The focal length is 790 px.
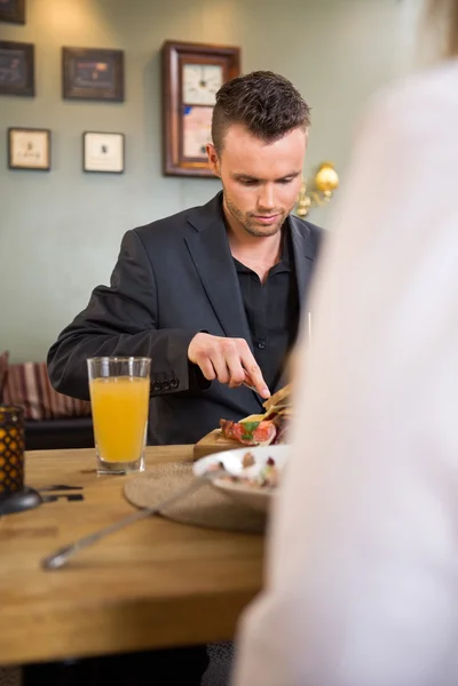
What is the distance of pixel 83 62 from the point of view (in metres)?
4.50

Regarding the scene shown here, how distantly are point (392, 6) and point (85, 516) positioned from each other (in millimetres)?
4753

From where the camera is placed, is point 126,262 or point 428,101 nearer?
point 428,101

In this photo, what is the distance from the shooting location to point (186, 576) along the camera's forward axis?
795mm

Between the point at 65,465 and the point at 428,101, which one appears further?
the point at 65,465

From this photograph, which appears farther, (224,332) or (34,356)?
(34,356)

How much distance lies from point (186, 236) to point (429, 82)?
1.91m

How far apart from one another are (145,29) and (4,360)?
2081 mm

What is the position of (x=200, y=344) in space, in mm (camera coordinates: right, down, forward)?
(-60, 4, 1709)

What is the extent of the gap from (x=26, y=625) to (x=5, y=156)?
161 inches

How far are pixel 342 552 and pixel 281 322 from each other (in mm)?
1971

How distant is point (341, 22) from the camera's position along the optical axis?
4914 mm

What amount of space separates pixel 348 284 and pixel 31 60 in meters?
4.42

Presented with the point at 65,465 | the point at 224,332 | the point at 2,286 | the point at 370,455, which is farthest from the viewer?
the point at 2,286

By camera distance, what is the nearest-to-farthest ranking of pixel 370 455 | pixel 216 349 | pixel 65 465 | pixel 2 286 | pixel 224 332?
pixel 370 455, pixel 65 465, pixel 216 349, pixel 224 332, pixel 2 286

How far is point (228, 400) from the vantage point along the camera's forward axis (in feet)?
7.05

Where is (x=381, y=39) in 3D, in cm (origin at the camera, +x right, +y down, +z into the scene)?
(96, -192, 501)

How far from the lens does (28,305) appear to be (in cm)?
456

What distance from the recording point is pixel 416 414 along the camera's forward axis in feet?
1.54

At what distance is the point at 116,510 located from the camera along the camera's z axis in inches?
41.2

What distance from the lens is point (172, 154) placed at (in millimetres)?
4625

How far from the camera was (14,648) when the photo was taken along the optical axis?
2.36ft

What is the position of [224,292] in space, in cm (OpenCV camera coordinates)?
(-1, -15, 231)
